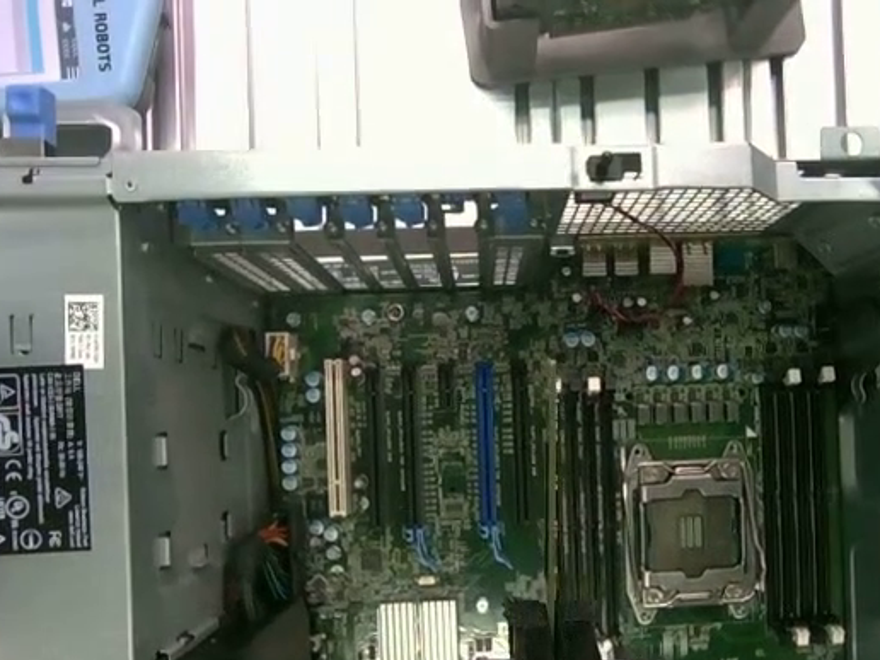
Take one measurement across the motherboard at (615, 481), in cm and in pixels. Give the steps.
True size ≈ 32.0 cm
Edge pixels: (288, 495), (836, 472)
Apparent size = √((836 − 288)² + (495 − 472)²) = 548 px
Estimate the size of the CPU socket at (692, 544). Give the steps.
True size ≈ 8.3 cm
Edge pixels: (688, 461), (696, 604)
Apparent size = √((696 − 688)² + (604 − 461)²) = 143 px
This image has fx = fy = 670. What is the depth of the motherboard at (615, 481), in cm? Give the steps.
Depth = focal length × true size ÷ apparent size = 670 × 32.0 ÷ 548 = 39.1 cm
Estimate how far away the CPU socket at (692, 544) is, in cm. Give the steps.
Depth = focal length × true size ÷ apparent size = 670 × 8.3 ÷ 143 = 38.9 cm
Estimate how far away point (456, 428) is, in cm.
38.6
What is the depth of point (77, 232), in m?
0.231
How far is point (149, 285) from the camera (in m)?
0.251
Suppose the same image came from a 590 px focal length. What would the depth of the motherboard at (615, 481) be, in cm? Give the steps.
Depth = focal length × true size ÷ apparent size = 590 × 32.0 ÷ 548 = 34.5 cm
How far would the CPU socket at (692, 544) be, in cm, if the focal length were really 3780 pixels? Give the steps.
Depth = focal length × true size ÷ apparent size = 3780 × 8.3 ÷ 143 = 219.4 cm
